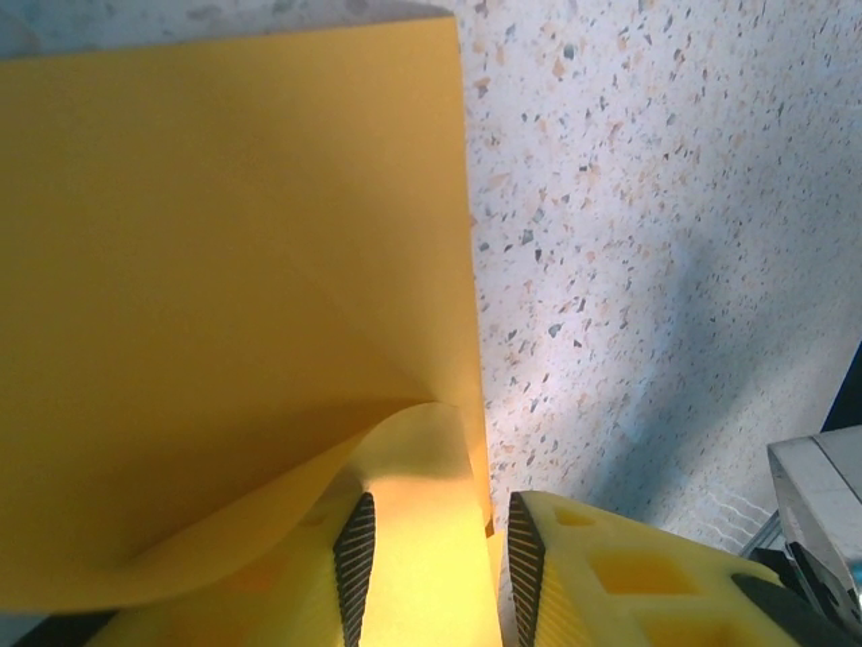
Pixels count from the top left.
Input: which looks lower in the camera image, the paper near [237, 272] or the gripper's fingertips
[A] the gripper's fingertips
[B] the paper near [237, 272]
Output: [A]
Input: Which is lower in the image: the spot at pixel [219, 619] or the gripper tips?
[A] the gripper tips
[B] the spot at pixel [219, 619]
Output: [B]
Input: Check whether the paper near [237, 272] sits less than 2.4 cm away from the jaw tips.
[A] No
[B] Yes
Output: [A]
